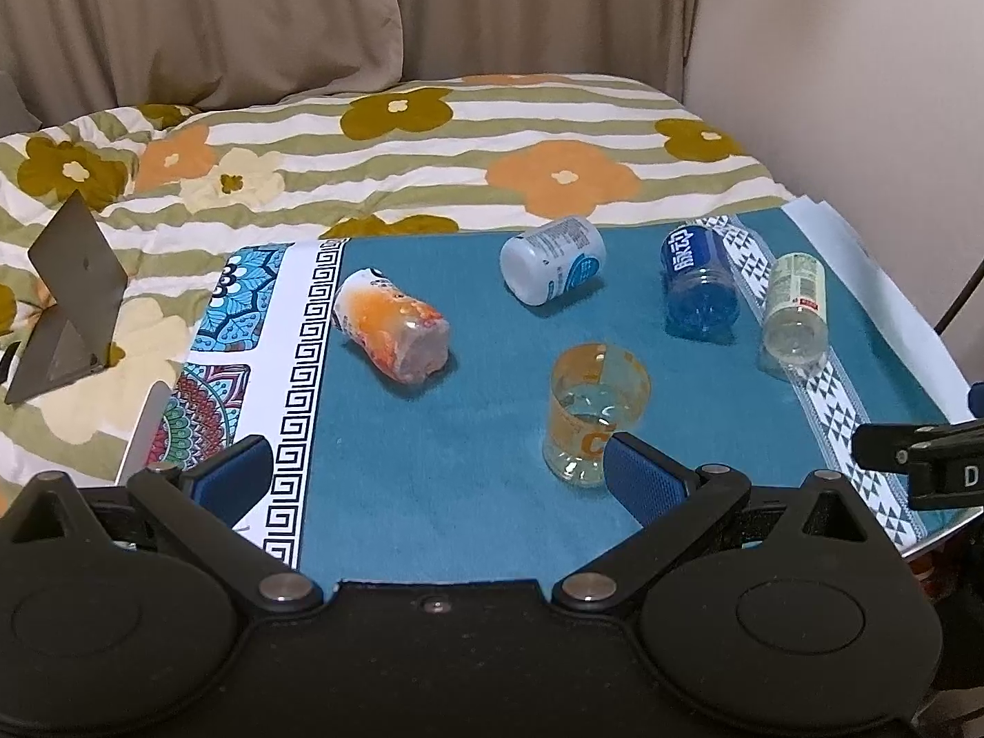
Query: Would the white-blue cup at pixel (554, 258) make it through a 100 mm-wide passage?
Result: Yep
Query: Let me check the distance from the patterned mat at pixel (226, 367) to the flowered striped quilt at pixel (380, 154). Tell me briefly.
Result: Around 728 mm, point to point.
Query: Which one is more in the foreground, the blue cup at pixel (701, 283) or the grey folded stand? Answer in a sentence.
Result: The blue cup is closer.
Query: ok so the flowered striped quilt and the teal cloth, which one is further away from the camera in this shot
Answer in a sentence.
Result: The flowered striped quilt lies farther out.
